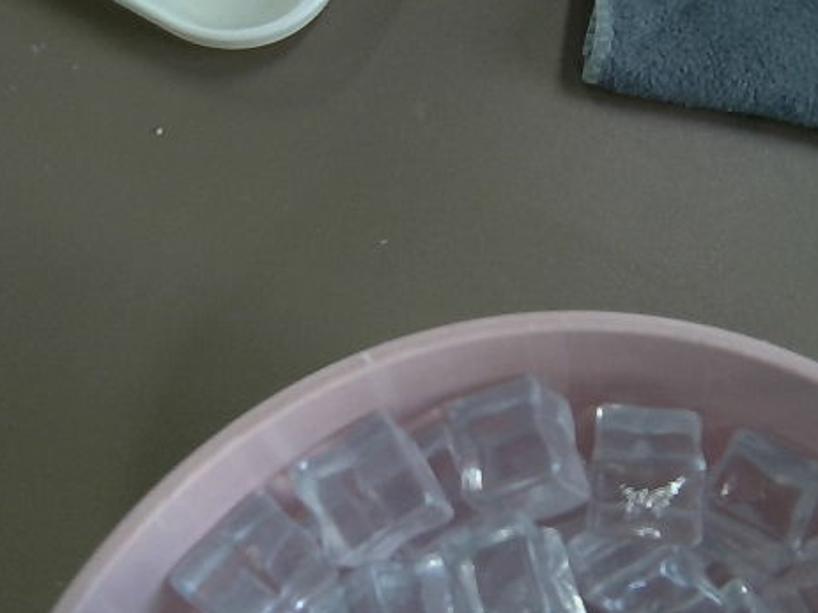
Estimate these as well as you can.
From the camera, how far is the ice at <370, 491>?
6.5 in

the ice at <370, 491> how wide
1.0 in

